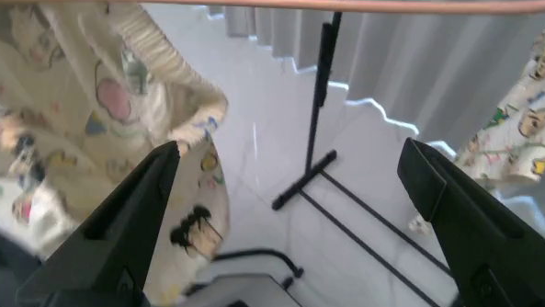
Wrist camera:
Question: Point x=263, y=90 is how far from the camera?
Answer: Roughly 1585 millimeters.

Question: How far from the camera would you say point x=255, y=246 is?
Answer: 1124 millimeters from the camera.

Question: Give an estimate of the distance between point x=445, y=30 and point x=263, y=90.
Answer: Approximately 853 millimeters.

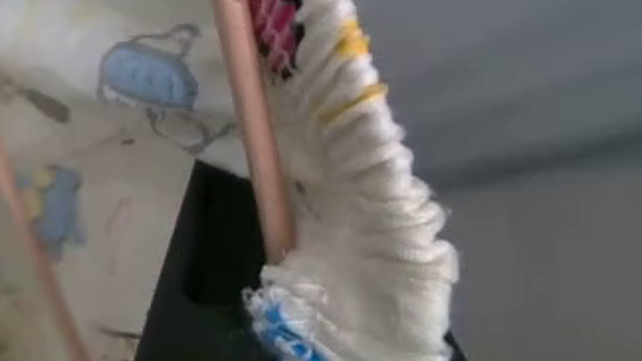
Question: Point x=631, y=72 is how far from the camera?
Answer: Roughly 1480 millimeters.

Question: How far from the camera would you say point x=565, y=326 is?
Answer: 1284 millimeters from the camera.

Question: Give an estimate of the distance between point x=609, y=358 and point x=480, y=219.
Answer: Approximately 369 millimeters.

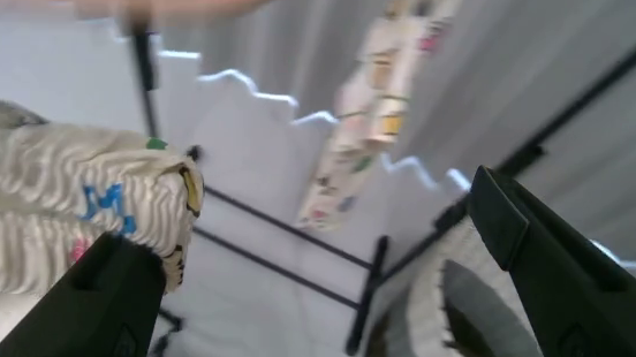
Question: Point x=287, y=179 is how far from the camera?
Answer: Roughly 1266 millimeters.

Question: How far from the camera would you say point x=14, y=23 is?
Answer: 1279 millimeters from the camera.

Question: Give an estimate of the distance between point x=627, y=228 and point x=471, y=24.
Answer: Approximately 1042 millimeters.

